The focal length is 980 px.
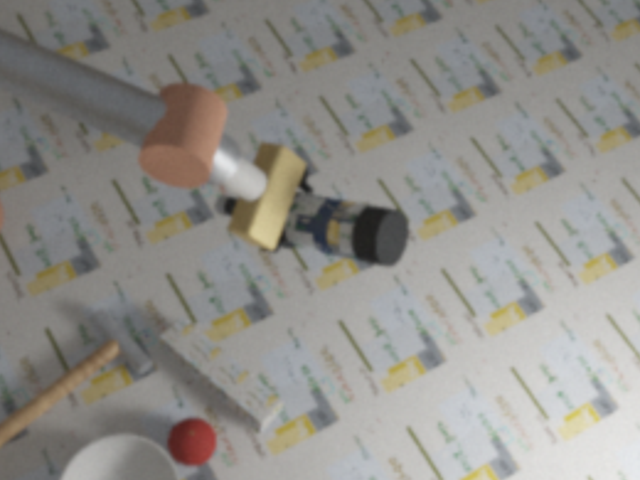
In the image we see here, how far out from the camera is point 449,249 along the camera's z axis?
1564 mm

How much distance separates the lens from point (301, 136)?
5.402 ft

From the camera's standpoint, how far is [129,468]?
133.5 centimetres

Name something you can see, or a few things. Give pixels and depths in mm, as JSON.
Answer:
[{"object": "bottle", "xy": [340, 227], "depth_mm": 1265}, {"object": "box", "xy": [220, 375], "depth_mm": 1381}, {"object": "hammer", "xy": [50, 395], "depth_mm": 1357}]

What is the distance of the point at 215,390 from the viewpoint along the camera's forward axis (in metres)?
1.39

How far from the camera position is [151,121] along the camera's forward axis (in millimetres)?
1110

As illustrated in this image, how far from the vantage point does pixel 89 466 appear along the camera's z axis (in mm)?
1318

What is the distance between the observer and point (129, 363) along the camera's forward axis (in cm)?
140.1

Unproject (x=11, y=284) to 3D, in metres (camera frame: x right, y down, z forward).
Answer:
(-0.454, 0.066, 1.462)

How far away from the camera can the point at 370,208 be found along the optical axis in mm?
1265

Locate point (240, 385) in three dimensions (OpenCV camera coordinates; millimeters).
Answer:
(-111, 204, 1376)

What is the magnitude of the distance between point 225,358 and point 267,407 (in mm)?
94
